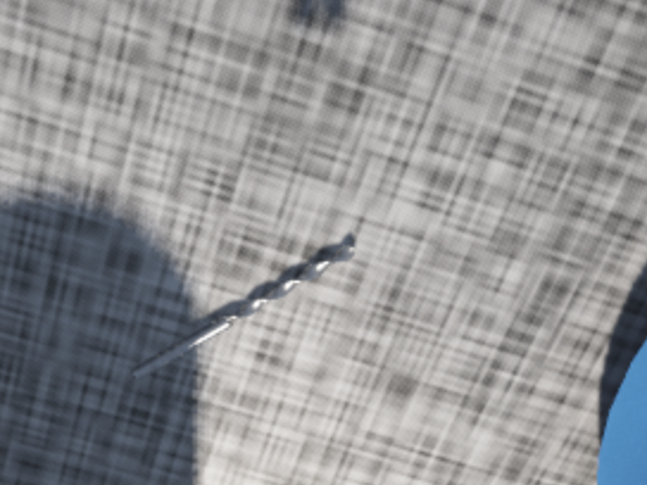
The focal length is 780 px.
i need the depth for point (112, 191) 0.183m
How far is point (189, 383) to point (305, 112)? 0.072m
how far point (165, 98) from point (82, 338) 0.062m
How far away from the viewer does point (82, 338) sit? 0.190m
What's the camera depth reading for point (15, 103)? 0.176m
